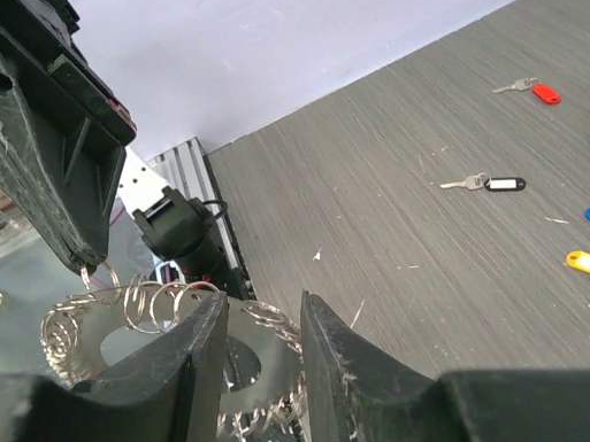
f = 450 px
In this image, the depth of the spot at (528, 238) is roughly 21.5 inches.
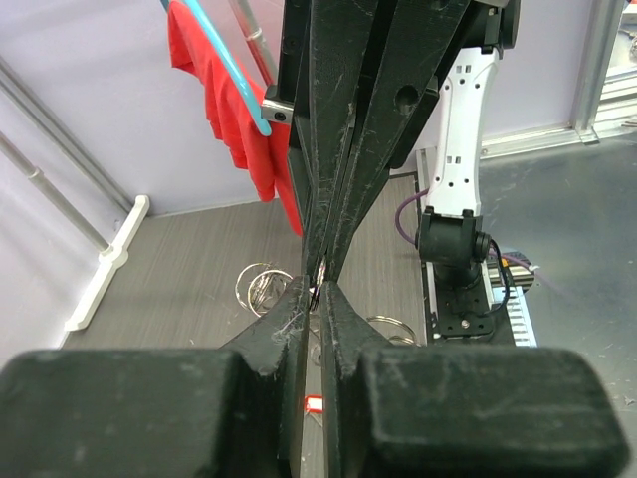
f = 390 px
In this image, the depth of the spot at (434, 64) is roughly 5.2 inches.
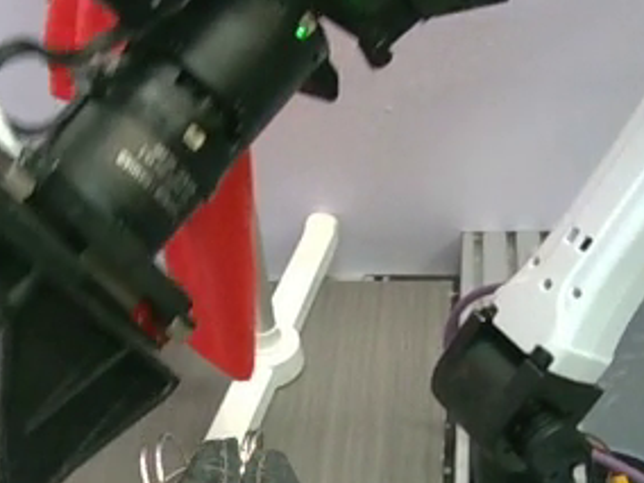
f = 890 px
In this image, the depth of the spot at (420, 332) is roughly 29.7 inches.
